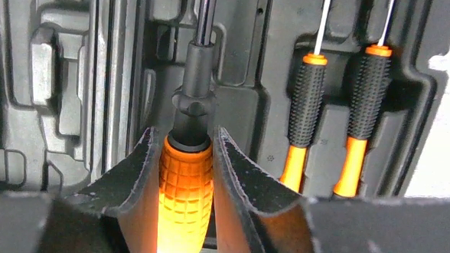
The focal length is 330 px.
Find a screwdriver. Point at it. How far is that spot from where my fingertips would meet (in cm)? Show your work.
Where the fingertips would meet: pixel (188, 134), depth ≈ 14.9 cm
Screwdriver: pixel (372, 83), depth ≈ 15.6 cm
Forward = object depth − fingertip depth = 15.6 − 14.9 = 0.7 cm
Right of the fingertips ≈ 8.7 cm
Down from the fingertips ≈ -2.3 cm
Distance = √(forward² + right² + down²) = √(0.7² + 8.7² + (-2.3)²) = 9.0 cm
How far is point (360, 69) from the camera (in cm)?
16.0
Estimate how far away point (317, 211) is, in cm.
3.3
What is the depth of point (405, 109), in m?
0.160
